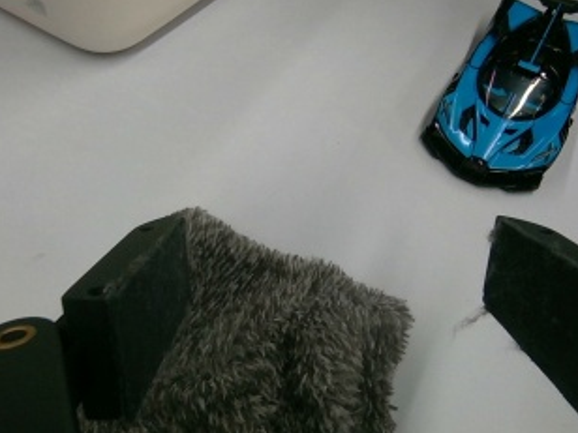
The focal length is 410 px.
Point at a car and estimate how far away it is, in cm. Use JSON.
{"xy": [494, 134], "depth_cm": 21.4}
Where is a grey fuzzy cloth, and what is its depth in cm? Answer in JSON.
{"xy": [284, 357], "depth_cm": 13.9}
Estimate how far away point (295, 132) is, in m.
0.236
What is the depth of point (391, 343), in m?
0.147
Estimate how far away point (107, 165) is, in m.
0.220
